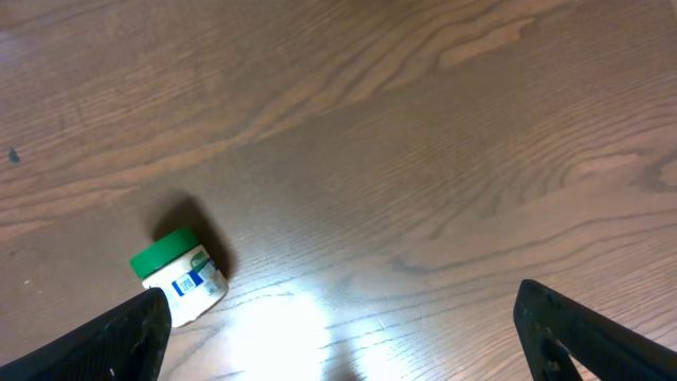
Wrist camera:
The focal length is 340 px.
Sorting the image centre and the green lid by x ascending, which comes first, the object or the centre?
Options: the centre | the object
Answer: the object
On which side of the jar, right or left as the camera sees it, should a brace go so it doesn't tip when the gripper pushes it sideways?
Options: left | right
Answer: left
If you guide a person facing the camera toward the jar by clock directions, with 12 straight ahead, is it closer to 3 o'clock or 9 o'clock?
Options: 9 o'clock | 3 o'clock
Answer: 3 o'clock
